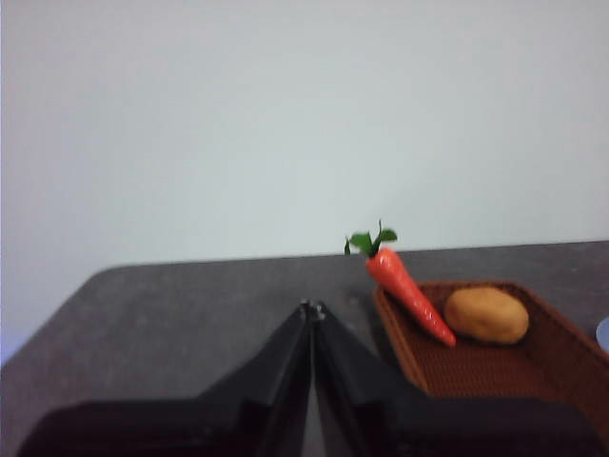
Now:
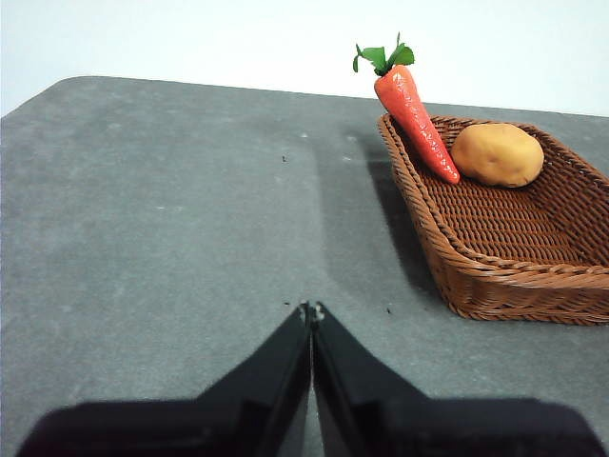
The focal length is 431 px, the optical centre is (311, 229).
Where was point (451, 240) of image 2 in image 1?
hidden
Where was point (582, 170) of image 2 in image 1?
[563, 329]
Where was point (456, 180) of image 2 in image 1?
[453, 343]
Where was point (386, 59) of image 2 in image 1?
[372, 243]
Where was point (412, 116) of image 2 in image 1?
[402, 290]
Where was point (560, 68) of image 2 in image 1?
[534, 208]
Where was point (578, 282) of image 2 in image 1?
out of view
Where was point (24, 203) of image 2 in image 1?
hidden
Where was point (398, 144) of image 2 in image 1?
[393, 320]
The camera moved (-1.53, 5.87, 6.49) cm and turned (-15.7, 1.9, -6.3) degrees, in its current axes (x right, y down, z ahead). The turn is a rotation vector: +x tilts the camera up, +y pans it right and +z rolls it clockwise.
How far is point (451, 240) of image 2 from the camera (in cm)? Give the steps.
Match in image 1: hidden, so can't triangulate
Estimated depth: about 27.8 cm
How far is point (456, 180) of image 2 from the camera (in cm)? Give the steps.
Match in image 1: (453, 343)
Lens distortion: small
Without the rotation = (453, 343) rotated by (15.7, -1.9, 6.3) degrees = (426, 235)
Shift in y = 235 - 180 = 55 px
Pixels from centre = 235 - 229 = 6 px
Depth = (focal length * move down - pixels from centre * move ahead) / shift = (431 * 5.87 - 6 * 6.49) / 55 = (2529.97 - 38.94) / 55 = 2491.03 / 55 = 45.3 cm
